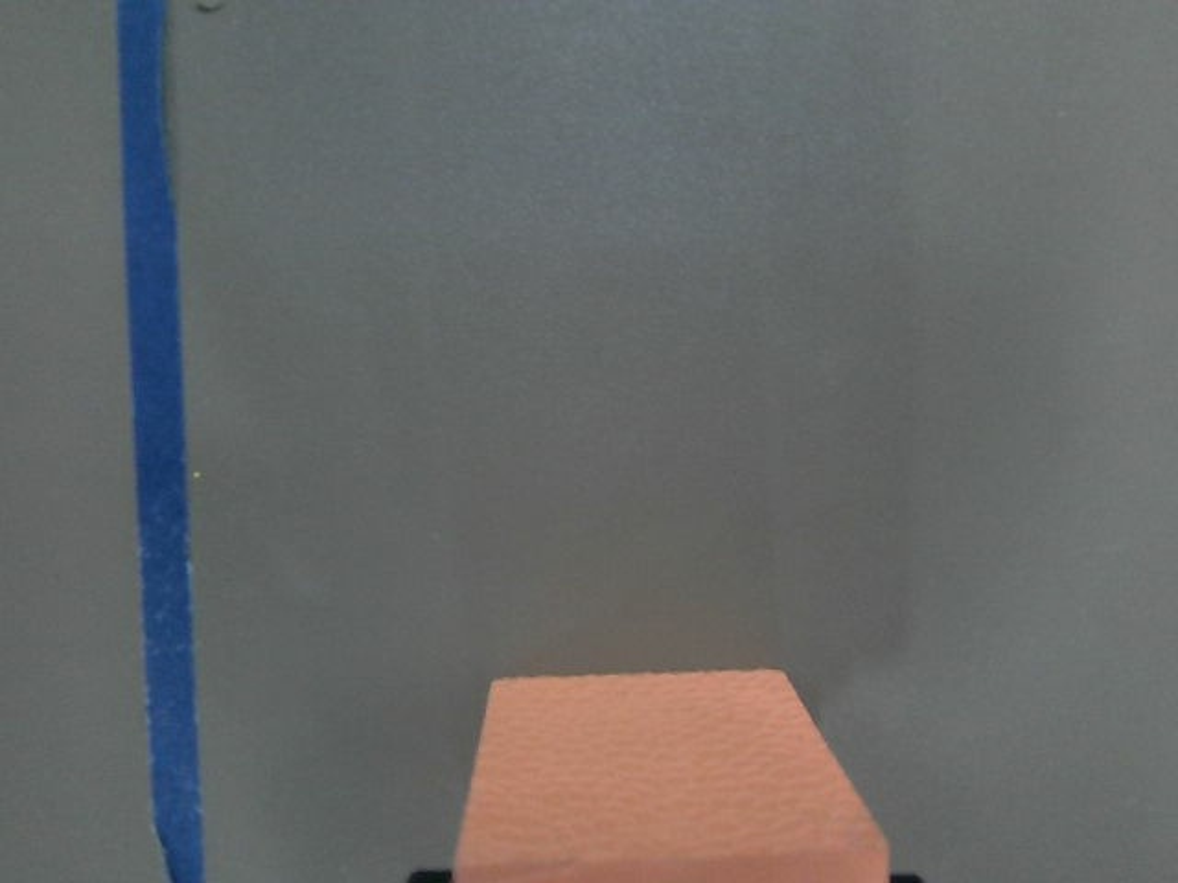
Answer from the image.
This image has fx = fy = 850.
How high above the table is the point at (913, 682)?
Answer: It's 0.0 cm up.
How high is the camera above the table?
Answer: The camera is at 17.3 cm.
